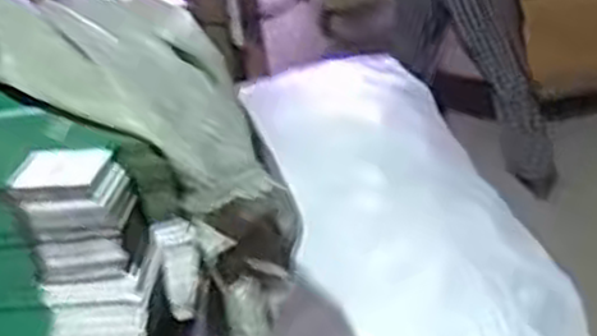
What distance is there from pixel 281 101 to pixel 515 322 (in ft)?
3.391

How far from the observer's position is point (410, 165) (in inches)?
93.93

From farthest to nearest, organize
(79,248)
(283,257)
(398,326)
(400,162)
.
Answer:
(400,162) > (398,326) > (283,257) > (79,248)

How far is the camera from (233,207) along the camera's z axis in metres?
1.089

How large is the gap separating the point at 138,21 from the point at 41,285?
0.382 m

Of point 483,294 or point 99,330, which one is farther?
point 483,294

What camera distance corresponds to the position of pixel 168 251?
109.5 cm

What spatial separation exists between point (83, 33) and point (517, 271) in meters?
1.166

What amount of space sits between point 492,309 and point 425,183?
1.433 feet

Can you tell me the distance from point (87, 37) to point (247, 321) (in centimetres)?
37.9

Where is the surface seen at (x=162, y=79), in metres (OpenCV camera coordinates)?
(-0.148, -0.096, 1.099)

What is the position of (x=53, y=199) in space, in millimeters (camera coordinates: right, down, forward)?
(-239, 31, 977)

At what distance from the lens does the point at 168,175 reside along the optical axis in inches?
42.18

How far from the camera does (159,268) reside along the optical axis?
1101mm

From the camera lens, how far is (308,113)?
8.592 feet

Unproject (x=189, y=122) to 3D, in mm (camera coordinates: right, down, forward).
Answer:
(-118, -50, 1096)

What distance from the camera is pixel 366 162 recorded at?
244.5 centimetres

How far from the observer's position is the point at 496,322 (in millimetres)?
1939

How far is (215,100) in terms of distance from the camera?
1136 millimetres

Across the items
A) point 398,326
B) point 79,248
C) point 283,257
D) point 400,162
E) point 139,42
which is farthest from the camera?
point 400,162

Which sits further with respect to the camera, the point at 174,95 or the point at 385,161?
the point at 385,161

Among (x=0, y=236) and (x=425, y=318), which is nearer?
(x=0, y=236)

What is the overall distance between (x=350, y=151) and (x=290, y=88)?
39.8cm
